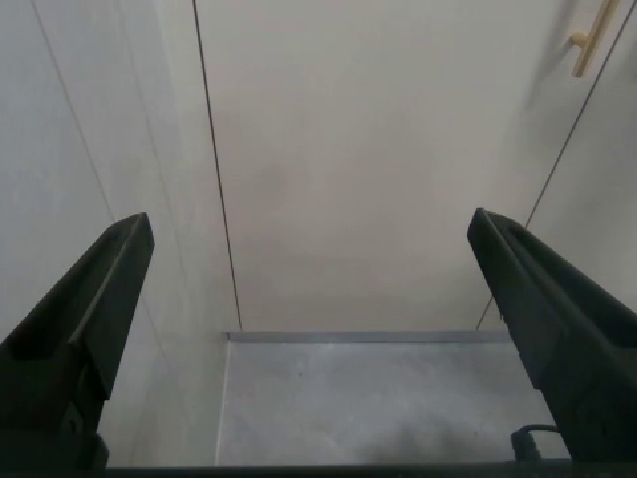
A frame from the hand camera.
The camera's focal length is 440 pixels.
How much more depth does pixel <319, 375> have than pixel <504, 158>?
(a) 27.3 centimetres
(b) 59.1 centimetres
=> a
How much more depth does pixel <210, 280> have than pixel <351, 49>?
(a) 39.1 centimetres
(b) 18.3 centimetres
(c) 8.6 centimetres
(d) 4.0 centimetres
=> b
How much more depth does pixel <214, 308> have than pixel <580, 129>?
(a) 23.8 centimetres
(b) 14.1 centimetres
=> b
Where along the depth axis is pixel <136, 136>, counting from the camera?
(a) 29.0 centimetres
(b) 60.4 centimetres
(c) 13.9 centimetres
=> a
distance from pixel <319, 375> to pixel <580, 129>?
(a) 36.7 centimetres
(b) 81.0 centimetres
(c) 54.5 centimetres
=> c
